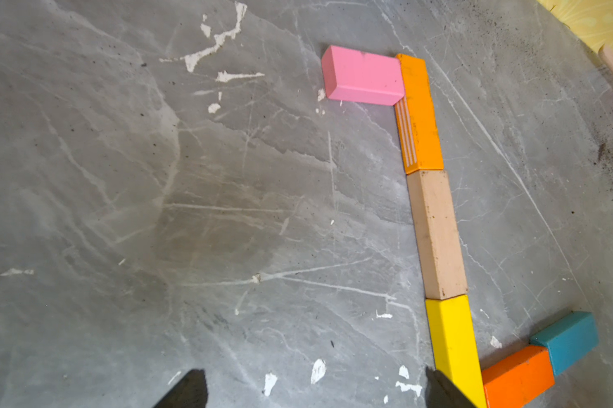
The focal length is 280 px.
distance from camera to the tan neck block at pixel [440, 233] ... 8.0 in
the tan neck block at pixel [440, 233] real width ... 1.3 in
